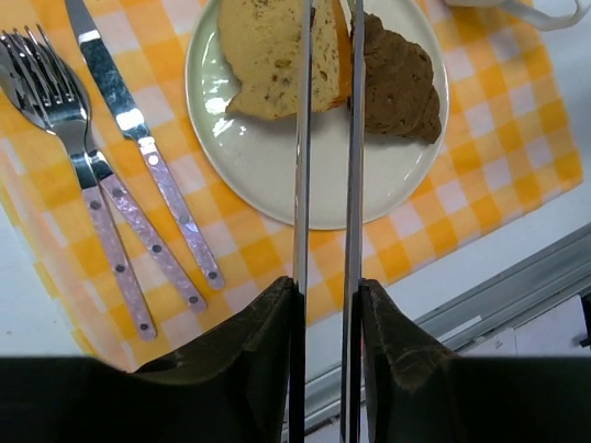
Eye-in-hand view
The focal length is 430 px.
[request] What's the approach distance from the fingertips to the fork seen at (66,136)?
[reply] 5.8 inches.
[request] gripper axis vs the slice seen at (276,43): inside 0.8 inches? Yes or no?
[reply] No.
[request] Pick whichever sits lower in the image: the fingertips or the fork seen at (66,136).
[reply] The fingertips.
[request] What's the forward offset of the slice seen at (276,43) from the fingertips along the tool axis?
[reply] 7.6 inches.
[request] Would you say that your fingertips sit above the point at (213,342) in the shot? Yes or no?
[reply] Yes.
